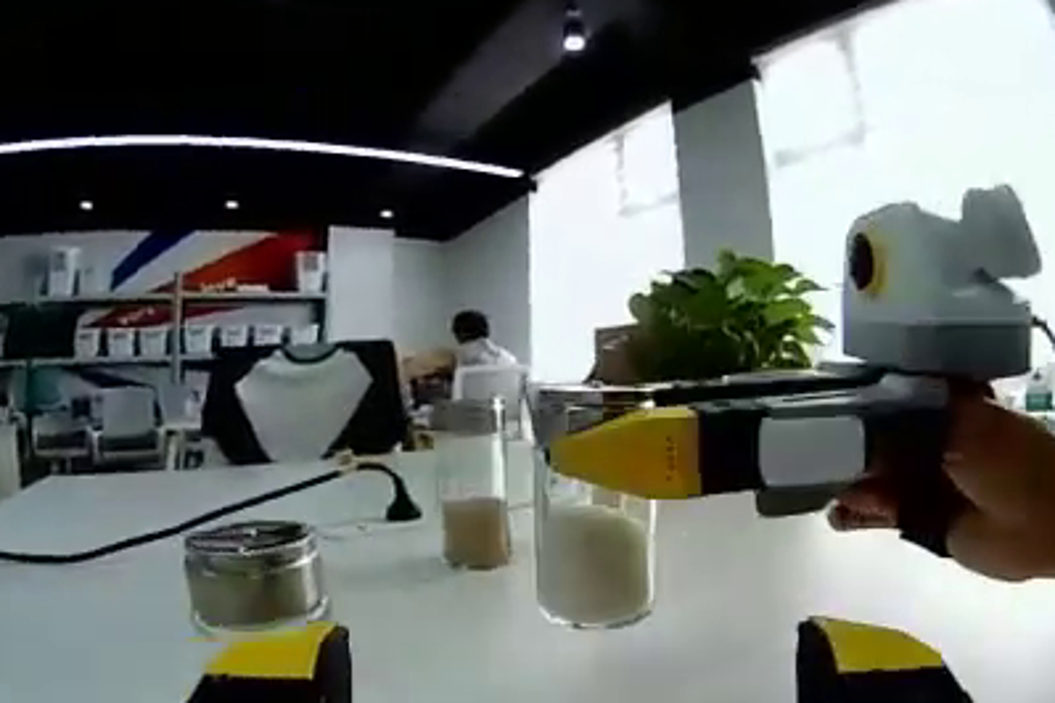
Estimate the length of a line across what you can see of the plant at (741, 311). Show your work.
True size ≈ 34.9 cm
Endpoints: (632, 323), (814, 303)
Size in pixels = √((814 - 632)² + (323 - 303)²) = 183 px
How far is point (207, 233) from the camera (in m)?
4.284
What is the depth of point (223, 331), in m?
4.163
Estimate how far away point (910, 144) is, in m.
2.022
